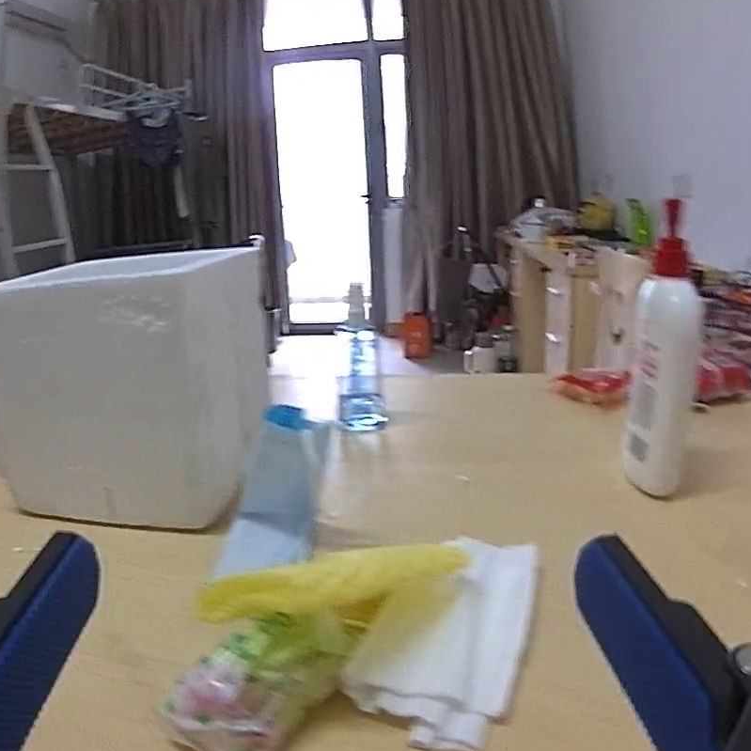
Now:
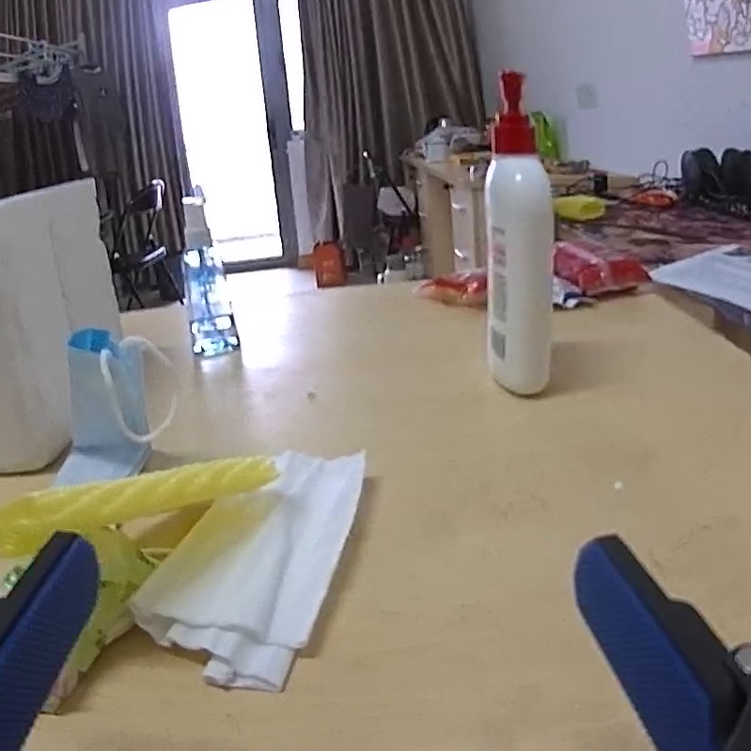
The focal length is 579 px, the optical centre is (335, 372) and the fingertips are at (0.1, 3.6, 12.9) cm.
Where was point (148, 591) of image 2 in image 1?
[358, 663]
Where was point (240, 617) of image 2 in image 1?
[447, 689]
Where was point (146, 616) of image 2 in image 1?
[354, 684]
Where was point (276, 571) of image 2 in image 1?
[470, 648]
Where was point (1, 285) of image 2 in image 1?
[190, 348]
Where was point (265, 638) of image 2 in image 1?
[467, 707]
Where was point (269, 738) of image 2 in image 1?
out of view
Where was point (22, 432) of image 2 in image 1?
[189, 492]
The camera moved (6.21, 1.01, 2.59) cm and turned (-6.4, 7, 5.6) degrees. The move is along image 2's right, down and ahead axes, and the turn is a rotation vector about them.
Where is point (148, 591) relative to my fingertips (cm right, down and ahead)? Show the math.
Same point in image 1: (358, 663)
Lens distortion: too large to triangulate
Estimated depth ≈ 19.8 cm
Right of the camera ≈ -7.1 cm
Down from the camera ≈ 8.2 cm
From the fingertips = (right, down, depth) - fingertips = (-7.1, 8.2, 19.8) - (0.1, 3.6, 12.9) = (-7.2, 4.6, 6.9) cm
Between the fingers? no
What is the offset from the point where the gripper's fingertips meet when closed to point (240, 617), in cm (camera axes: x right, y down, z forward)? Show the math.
Same point in image 1: (447, 689)
Lens distortion: too large to triangulate
Estimated depth ≈ 18.9 cm
Right of the camera ≈ -3.4 cm
Down from the camera ≈ 8.6 cm
From the fingertips = (right, down, depth) - fingertips = (-3.4, 8.6, 18.9) - (0.1, 3.6, 12.9) = (-3.5, 5.0, 6.0) cm
Between the fingers? no
